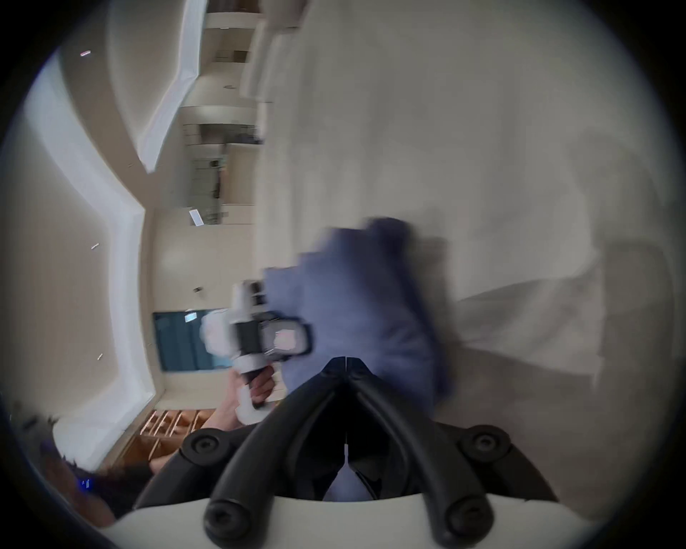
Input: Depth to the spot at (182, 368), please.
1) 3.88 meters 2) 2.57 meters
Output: 2) 2.57 meters
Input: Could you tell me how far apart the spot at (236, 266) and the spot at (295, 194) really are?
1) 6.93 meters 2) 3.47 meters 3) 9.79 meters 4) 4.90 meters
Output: 2) 3.47 meters
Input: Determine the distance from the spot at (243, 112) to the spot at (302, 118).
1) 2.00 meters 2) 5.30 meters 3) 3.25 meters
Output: 2) 5.30 meters
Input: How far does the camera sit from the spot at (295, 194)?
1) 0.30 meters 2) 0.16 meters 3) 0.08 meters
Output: 1) 0.30 meters
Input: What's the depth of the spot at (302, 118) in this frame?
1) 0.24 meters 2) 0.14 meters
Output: 1) 0.24 meters
